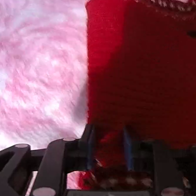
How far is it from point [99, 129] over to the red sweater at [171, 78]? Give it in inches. The distance of point [99, 129] from the red sweater at [171, 78] is about 3.1 inches.
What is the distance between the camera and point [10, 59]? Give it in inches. Point [10, 59] lies at roughly 7.3 inches from the camera.
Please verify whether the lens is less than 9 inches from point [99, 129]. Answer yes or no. Yes
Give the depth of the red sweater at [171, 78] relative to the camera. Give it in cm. The estimated depth of the red sweater at [171, 78] from the camera is 18.1 centimeters.
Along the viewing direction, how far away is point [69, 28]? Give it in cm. The distance between the lens and point [69, 28] is 21.0 centimeters.
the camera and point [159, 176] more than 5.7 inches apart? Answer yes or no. No
